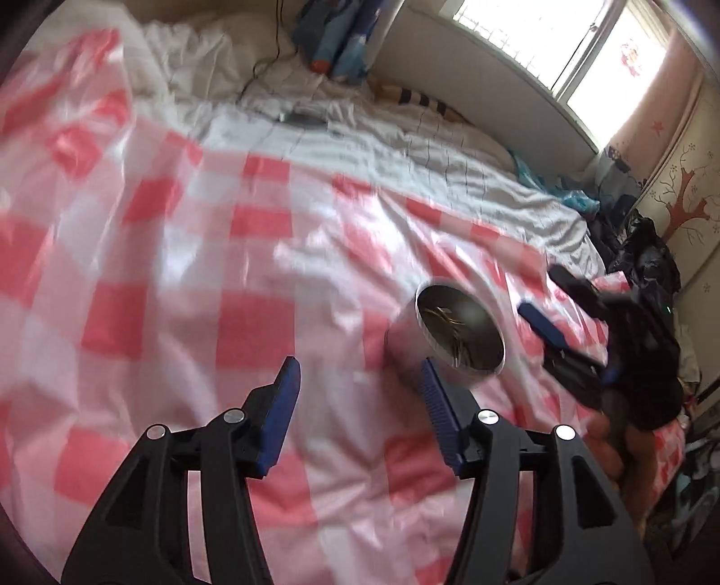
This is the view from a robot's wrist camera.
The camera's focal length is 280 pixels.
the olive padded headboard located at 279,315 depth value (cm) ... no olive padded headboard in this image
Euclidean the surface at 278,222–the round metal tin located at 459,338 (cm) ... 20.9
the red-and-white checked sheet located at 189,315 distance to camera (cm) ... 16.2
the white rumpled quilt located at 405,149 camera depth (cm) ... 60.8
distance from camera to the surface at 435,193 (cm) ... 47.5
